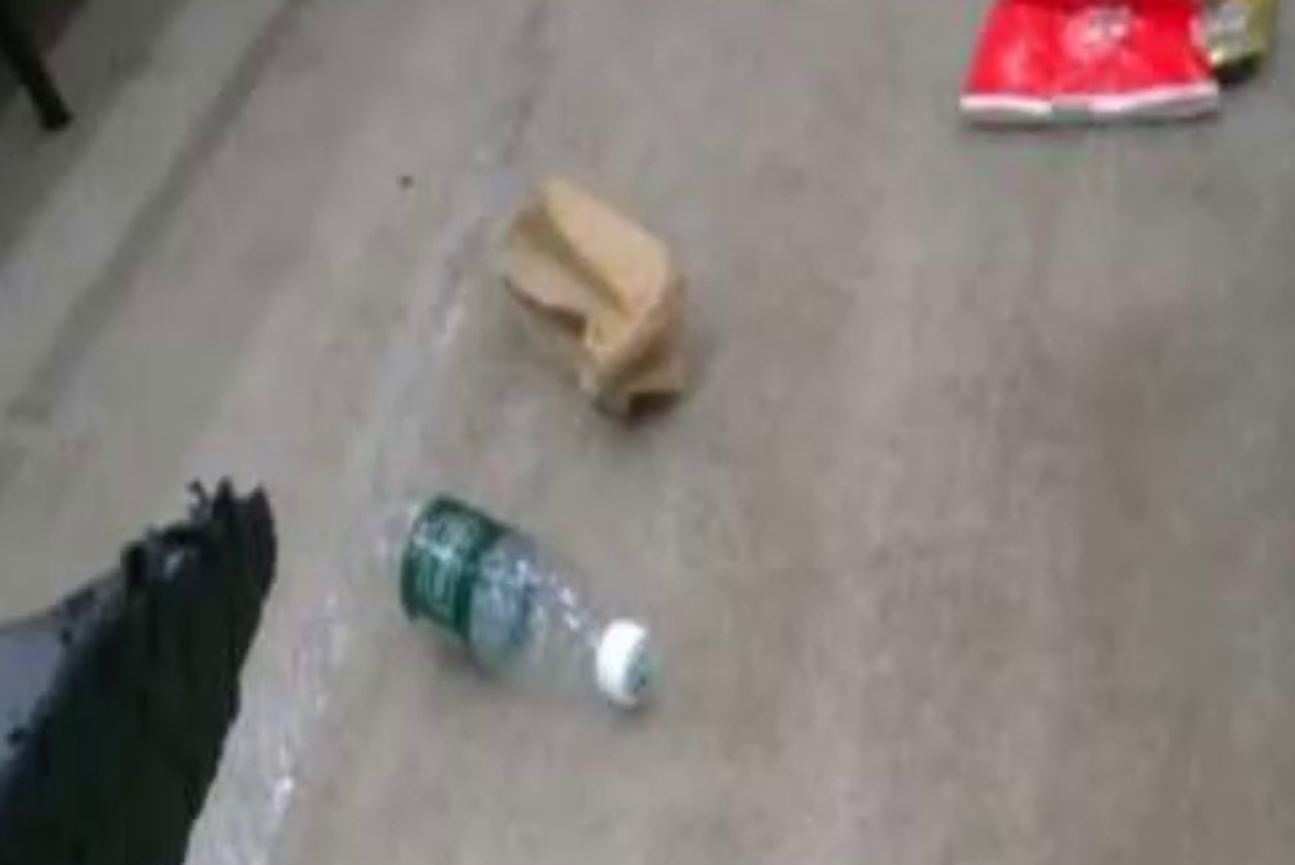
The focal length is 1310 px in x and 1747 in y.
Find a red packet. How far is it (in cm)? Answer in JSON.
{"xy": [1087, 41], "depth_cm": 87.7}
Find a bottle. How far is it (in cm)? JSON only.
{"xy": [472, 577], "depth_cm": 70.9}
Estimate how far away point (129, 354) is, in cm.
103.1
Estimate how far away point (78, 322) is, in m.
1.076
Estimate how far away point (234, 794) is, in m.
0.747
